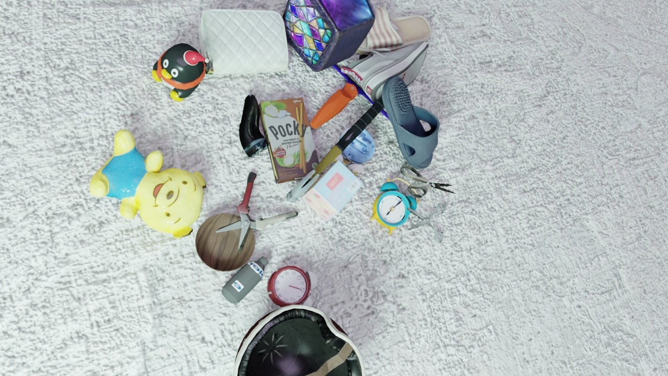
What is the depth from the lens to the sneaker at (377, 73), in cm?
120.4
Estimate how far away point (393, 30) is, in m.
1.222
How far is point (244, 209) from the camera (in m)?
1.000
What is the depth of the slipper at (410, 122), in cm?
111.0
